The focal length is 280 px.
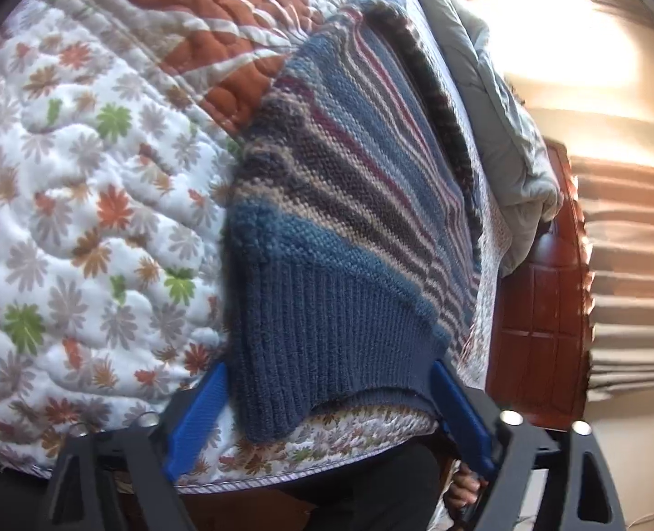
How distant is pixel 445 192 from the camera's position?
301 millimetres

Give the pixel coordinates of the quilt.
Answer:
(81, 212)

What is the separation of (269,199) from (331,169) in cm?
5.2

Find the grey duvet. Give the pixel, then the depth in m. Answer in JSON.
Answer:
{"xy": [504, 126], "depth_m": 0.740}

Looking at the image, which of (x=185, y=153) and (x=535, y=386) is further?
(x=535, y=386)

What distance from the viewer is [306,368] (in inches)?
5.07

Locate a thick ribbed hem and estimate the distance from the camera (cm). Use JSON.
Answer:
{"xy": [326, 339], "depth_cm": 14.4}

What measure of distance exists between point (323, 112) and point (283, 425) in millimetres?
155

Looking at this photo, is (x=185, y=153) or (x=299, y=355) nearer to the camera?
(x=185, y=153)

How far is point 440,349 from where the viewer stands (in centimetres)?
33.1

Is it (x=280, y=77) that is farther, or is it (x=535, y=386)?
(x=535, y=386)

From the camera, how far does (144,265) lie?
7.6 centimetres

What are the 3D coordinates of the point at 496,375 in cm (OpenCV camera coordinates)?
(74.3, 46.9, 98.7)

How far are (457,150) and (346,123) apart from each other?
0.285 meters

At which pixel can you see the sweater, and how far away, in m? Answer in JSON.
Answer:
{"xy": [344, 229], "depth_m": 0.159}

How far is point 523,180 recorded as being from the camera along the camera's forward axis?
84.2 cm

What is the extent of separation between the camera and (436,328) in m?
0.311

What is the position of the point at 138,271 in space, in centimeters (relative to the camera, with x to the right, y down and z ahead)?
(-6.0, 0.1, 7.4)

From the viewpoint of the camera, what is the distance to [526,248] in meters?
1.022

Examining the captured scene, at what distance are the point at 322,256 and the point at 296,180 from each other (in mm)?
42

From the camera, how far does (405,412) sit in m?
0.262
